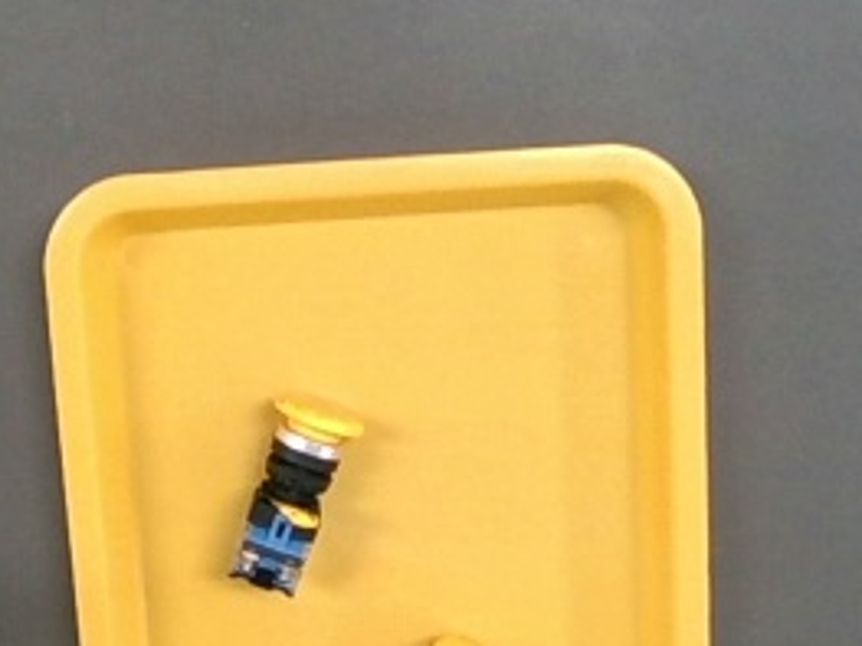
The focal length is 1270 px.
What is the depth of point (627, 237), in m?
0.53
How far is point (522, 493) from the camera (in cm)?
55.3
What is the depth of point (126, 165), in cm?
53.9
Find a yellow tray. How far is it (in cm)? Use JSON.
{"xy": [496, 306], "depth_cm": 54.1}
